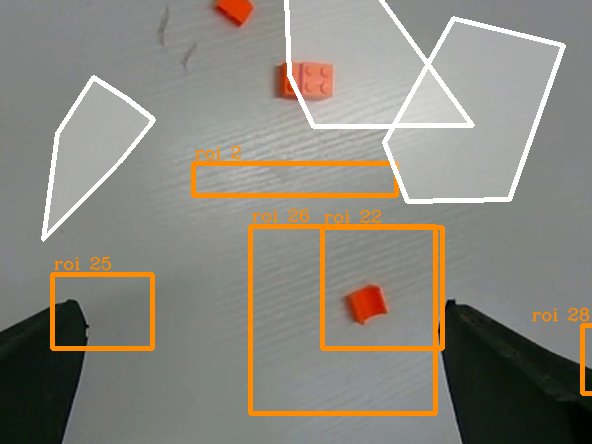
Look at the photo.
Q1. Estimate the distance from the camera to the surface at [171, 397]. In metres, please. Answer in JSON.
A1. {"estimate_m": 0.299}

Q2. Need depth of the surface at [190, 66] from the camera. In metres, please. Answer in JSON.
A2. {"estimate_m": 0.299}

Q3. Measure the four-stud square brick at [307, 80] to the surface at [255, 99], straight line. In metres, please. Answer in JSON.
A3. {"estimate_m": 0.027}

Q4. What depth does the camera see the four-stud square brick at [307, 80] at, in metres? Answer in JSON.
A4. {"estimate_m": 0.308}

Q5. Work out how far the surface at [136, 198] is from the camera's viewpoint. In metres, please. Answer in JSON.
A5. {"estimate_m": 0.292}

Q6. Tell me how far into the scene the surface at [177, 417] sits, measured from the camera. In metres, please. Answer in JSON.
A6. {"estimate_m": 0.301}

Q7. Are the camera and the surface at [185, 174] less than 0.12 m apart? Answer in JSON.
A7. {"estimate": false}

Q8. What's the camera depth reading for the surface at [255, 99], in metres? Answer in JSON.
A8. {"estimate_m": 0.310}

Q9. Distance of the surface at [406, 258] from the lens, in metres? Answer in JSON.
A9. {"estimate_m": 0.339}

